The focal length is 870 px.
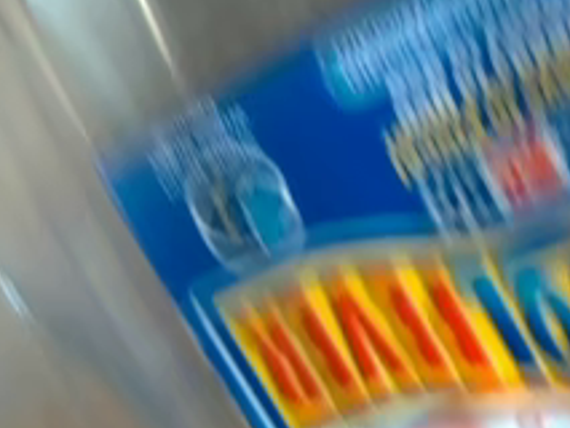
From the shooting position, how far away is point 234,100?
16.5 centimetres

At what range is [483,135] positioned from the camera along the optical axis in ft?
0.529

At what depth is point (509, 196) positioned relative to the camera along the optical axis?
0.164 m

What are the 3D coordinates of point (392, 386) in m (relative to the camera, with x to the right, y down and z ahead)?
(0.021, 0.034, 0.180)

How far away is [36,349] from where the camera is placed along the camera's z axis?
22.5 cm

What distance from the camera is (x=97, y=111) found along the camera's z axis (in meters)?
0.203

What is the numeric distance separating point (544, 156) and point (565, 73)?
1.5 centimetres

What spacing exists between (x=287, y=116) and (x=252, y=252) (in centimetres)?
2.9

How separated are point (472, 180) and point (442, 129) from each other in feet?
0.036

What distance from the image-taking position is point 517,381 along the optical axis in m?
0.176

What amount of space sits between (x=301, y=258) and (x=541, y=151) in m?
0.048

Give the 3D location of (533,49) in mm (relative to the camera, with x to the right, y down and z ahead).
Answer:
(42, -29, 156)

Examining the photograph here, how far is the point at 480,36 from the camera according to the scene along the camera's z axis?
15.6cm

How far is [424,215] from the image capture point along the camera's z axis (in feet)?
0.548

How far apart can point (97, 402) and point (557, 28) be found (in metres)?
0.146

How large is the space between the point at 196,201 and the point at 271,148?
0.062ft

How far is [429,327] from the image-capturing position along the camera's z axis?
17.4 centimetres

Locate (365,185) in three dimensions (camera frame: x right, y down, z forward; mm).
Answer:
(14, -5, 167)
